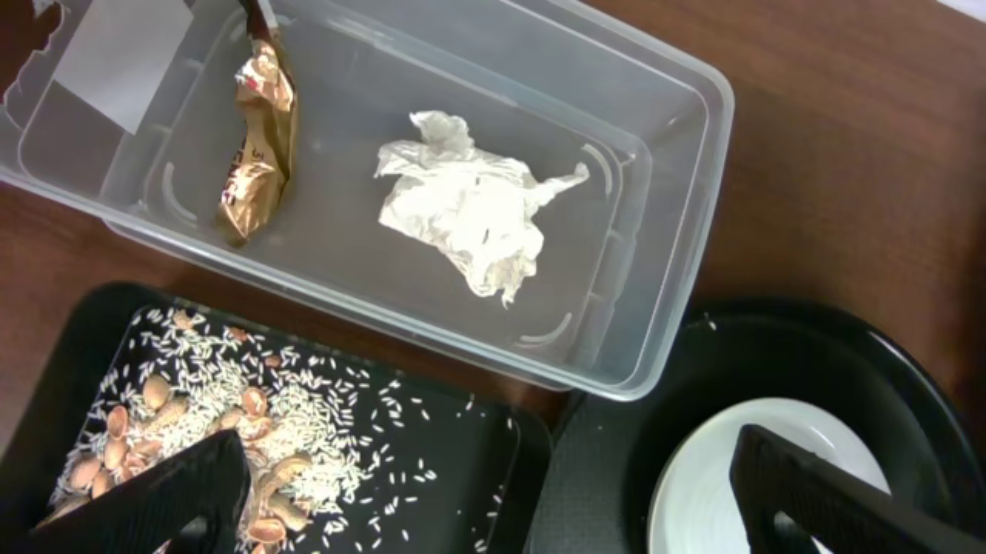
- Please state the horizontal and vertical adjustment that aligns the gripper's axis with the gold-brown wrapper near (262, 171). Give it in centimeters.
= left 13.4, up 0.1
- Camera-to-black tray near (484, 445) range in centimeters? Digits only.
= 32.7
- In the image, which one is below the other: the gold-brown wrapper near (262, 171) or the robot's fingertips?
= the robot's fingertips
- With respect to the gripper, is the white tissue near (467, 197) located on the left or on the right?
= left
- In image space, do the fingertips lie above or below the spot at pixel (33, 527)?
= above
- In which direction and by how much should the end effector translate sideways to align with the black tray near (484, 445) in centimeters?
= left 0.6
